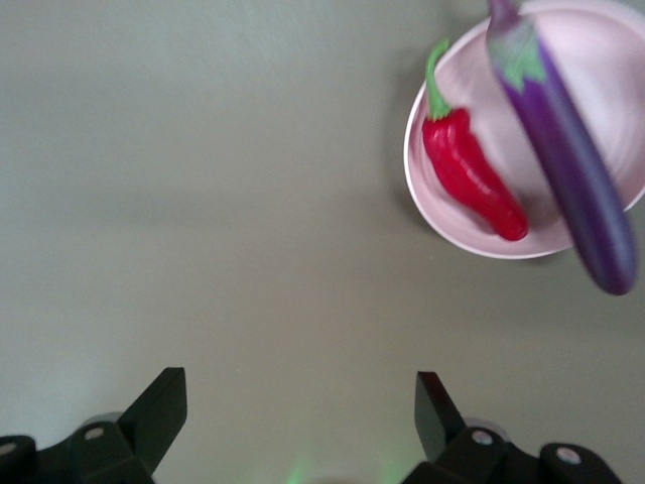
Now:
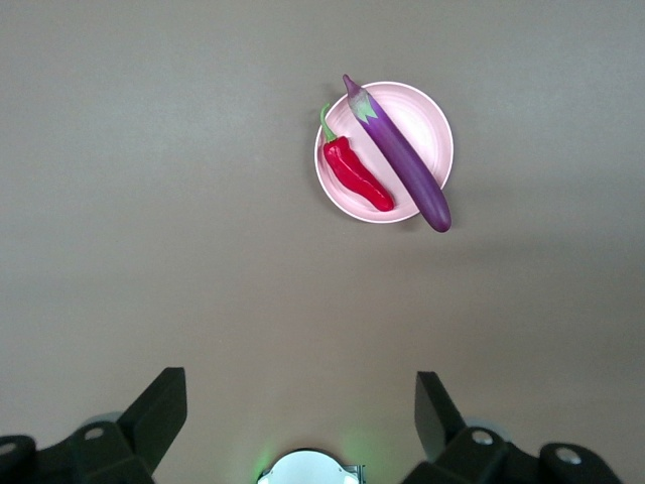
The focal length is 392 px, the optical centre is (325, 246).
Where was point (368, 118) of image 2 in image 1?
[525, 82]
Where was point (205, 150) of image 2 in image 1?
[218, 108]
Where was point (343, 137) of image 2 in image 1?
[461, 109]
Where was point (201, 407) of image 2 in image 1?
[213, 431]
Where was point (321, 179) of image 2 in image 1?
[410, 175]
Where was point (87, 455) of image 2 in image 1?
on the gripper
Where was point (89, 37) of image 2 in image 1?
out of view
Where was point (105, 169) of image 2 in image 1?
[66, 127]
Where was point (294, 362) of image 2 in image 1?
[334, 403]
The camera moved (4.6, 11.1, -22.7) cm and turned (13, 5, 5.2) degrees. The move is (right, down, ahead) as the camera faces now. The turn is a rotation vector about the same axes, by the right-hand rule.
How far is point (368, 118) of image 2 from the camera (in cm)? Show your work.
Match in image 1: (525, 82)
Lens distortion: small
With the camera's turn undone = (525, 82) rotated by (-13, -5, -5.2) degrees = (462, 169)
Shift in x = 462 − 368 = 94 px
Pixels from centre = 462 − 325 = 137 px
Depth = (focal length × move right − pixels from centre × move ahead) ÷ shift = (392 × 4.6 − 137 × (-22.7)) ÷ 94 = (1803.2 − (-3109.9)) ÷ 94 = 4913.1 ÷ 94 = 52.3 cm
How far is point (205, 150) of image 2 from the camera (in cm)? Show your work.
Match in image 1: (218, 108)
Lens distortion: small
With the camera's turn undone = (218, 108) rotated by (-13, -5, -5.2) degrees = (178, 211)
Shift in y = 211 − 150 = 61 px
Pixels from centre = 211 − 246 = -35 px
Depth = (focal length × move down − pixels from centre × move ahead) ÷ shift = (392 × 11.1 − (-35) × (-22.7)) ÷ 61 = (4351.2 − 794.5) ÷ 61 = 3556.7 ÷ 61 = 58.3 cm
